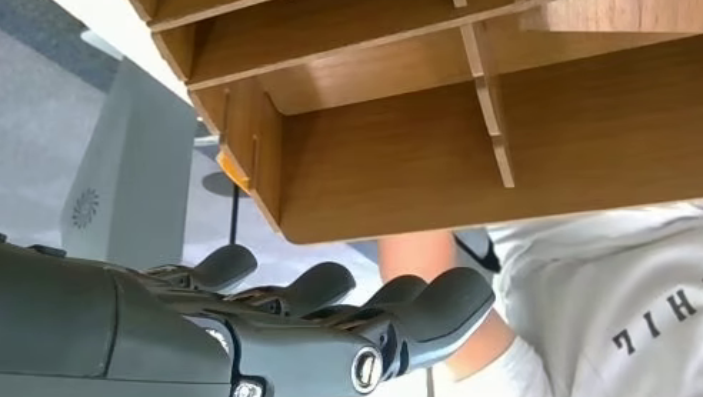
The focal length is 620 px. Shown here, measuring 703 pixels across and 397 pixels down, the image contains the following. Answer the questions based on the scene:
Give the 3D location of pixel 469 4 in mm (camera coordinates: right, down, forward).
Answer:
(35, -58, 184)

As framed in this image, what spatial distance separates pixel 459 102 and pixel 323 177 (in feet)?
0.214

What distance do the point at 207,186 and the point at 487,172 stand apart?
245.6cm

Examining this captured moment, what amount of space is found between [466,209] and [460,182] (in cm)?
1.2

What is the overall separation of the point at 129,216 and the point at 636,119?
1240 mm

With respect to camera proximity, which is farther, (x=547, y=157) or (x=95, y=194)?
(x=95, y=194)

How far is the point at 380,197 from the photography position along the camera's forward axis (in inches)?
10.04

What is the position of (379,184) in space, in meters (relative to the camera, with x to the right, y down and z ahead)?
(0.011, -0.006, 0.256)

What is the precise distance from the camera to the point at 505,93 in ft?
0.829

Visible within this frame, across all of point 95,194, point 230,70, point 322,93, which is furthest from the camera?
point 95,194

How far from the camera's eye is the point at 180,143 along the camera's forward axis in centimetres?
149.2

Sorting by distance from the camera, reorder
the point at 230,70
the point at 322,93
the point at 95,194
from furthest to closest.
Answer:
the point at 95,194
the point at 322,93
the point at 230,70

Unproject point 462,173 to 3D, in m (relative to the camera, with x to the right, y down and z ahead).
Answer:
(0.043, -0.010, 0.247)

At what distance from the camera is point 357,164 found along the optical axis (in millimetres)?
263

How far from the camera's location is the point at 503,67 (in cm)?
25.3

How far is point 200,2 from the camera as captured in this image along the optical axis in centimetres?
19.1

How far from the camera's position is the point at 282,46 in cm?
20.5

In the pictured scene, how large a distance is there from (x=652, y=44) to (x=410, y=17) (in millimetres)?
108

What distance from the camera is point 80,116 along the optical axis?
2024mm

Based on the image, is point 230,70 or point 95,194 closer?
point 230,70

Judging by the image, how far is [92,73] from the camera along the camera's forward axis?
1.781m

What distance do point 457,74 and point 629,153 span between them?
0.232 ft
